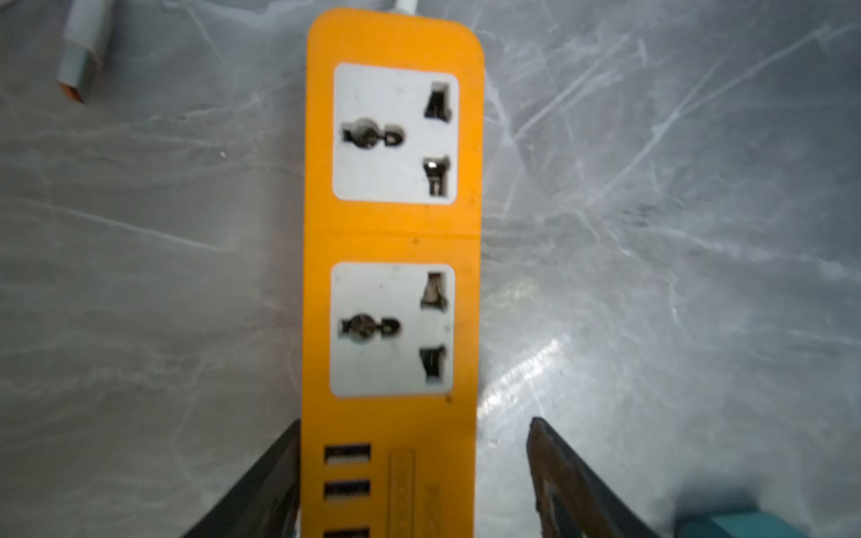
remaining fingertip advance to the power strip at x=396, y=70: 0.034 m.
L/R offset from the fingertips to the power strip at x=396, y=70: 0.007 m to the left.
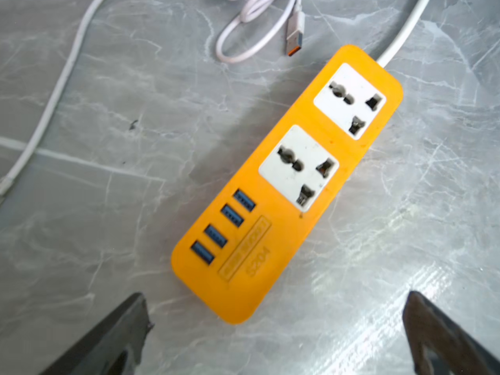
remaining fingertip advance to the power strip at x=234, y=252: 0.039 m.
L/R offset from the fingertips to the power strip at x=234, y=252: 0.022 m to the left.
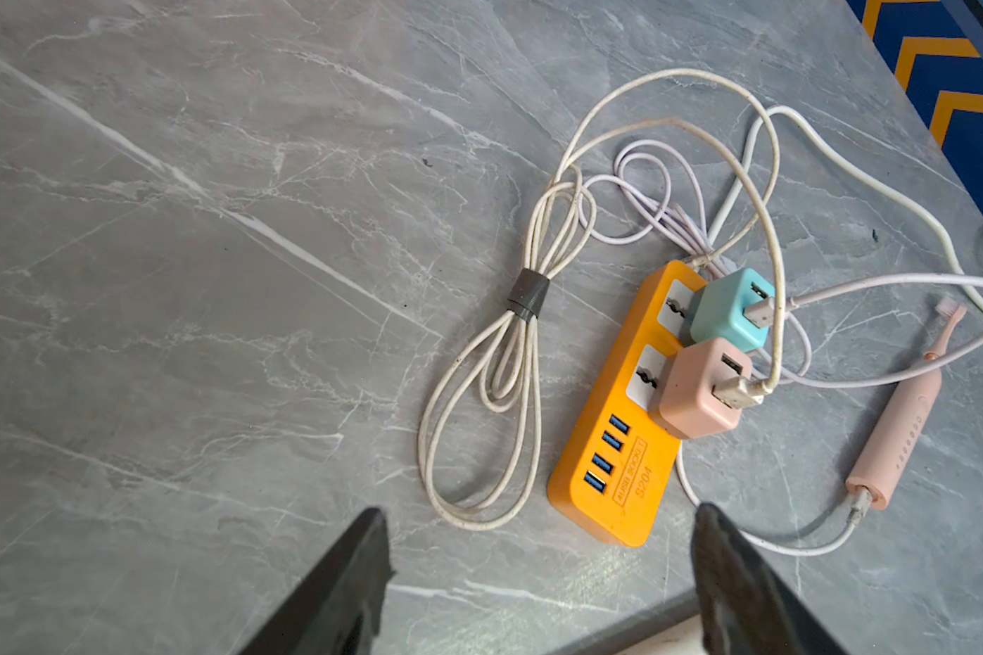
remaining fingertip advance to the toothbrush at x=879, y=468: 0.162 m.
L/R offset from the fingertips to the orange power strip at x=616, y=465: 0.039 m to the right.
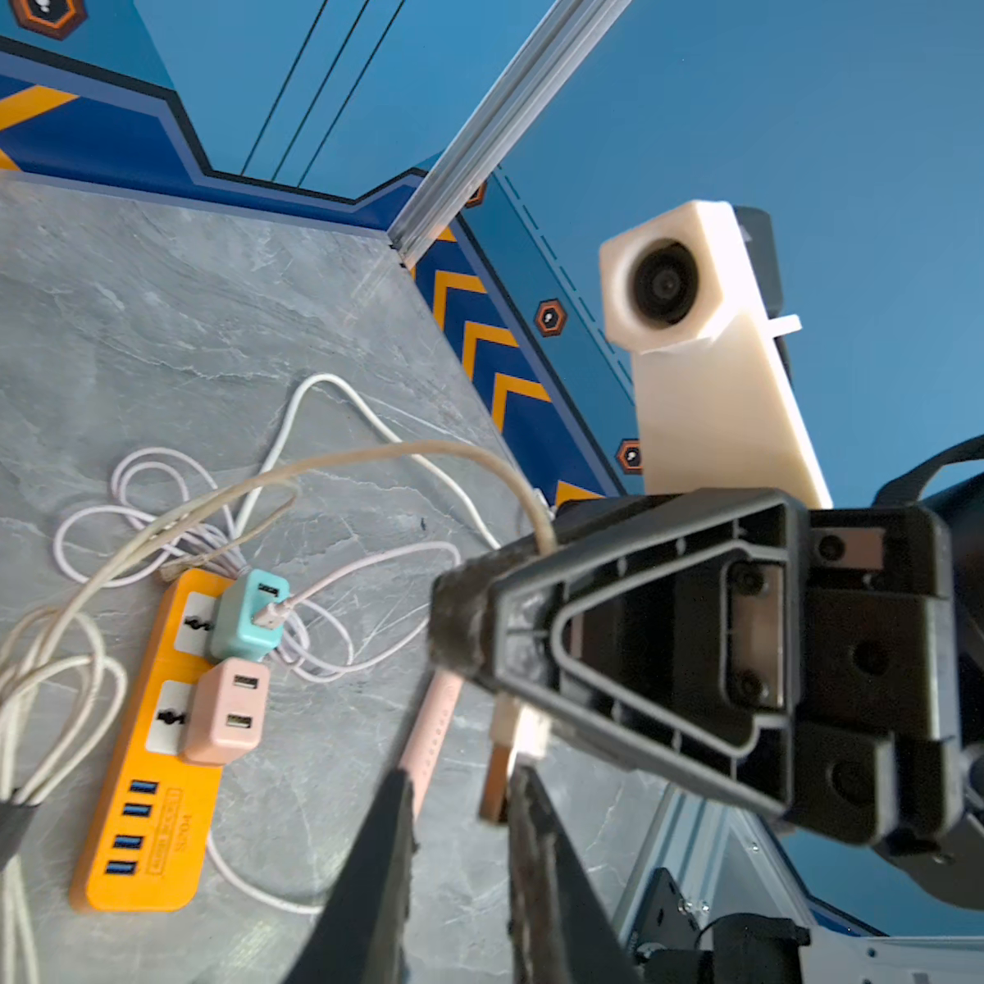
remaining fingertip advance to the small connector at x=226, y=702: 0.133 m.
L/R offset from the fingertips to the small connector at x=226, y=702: 0.115 m to the left.
